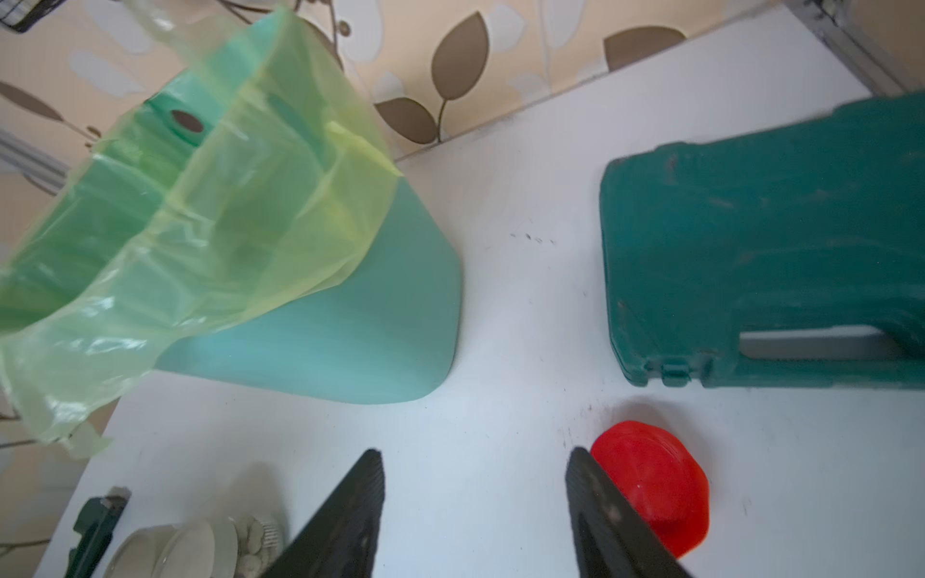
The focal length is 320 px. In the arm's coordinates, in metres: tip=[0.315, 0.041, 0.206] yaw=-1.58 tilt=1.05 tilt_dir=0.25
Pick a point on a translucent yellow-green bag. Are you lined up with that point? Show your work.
Translucent yellow-green bag: pixel (219, 211)
Where the gripper would land if it went straight down: (577, 482)
Offset right in the image ≈ -0.093 m
Offset up in the image ≈ 0.086 m
Image right, in the arm's axes = (cos(yaw), sin(yaw)) = (cos(-1.58), sin(-1.58)) = (-0.009, -1.000)
Image up, in the arm's axes = (-sin(yaw), cos(yaw)) = (1.000, -0.009)
Move = offset right * image right + offset up * image up = -0.093 * (-0.009, -1.000) + 0.086 * (1.000, -0.009) = (0.087, 0.092) m
Target = tip + move = (0.315, 0.041) + (0.087, 0.092) = (0.402, 0.133) m
Distance to move = sqrt(0.087^2 + 0.092^2) = 0.127 m
Lined up (within 0.02 m)? 0.127 >= 0.02, so no
